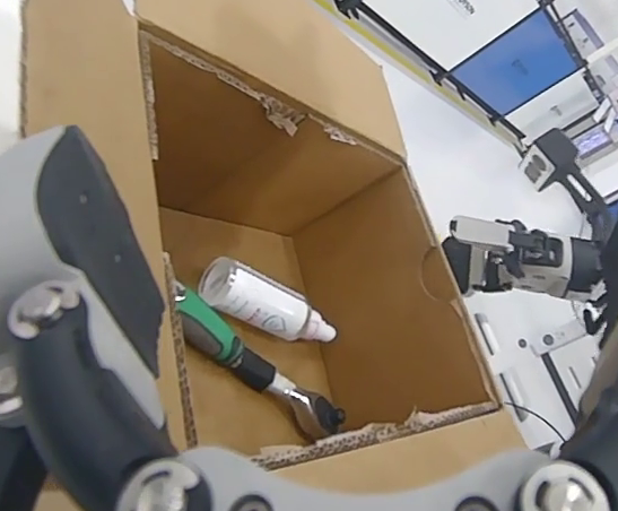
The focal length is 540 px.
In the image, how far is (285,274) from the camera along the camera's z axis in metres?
0.550

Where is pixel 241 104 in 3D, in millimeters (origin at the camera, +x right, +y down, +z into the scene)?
(-48, -106, 377)

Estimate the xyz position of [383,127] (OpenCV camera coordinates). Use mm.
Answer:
(71, -120, 498)

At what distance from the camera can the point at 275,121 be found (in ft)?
1.301

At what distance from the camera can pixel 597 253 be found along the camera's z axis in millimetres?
461

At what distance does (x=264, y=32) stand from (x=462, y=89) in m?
4.453

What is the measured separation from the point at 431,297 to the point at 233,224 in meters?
0.195

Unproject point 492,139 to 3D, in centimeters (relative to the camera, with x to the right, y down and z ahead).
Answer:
(169.8, -105.2, 479.5)

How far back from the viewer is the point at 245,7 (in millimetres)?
373

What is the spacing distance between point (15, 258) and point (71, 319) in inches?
0.51

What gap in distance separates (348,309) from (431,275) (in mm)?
90

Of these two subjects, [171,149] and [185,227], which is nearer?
[171,149]

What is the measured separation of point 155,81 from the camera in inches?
13.21

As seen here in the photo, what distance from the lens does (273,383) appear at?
461mm

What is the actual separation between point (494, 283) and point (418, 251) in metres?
0.082

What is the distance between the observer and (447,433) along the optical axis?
34.9cm

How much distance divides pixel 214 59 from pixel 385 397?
1.036 feet

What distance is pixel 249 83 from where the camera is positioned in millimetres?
361

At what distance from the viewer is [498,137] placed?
5050 millimetres
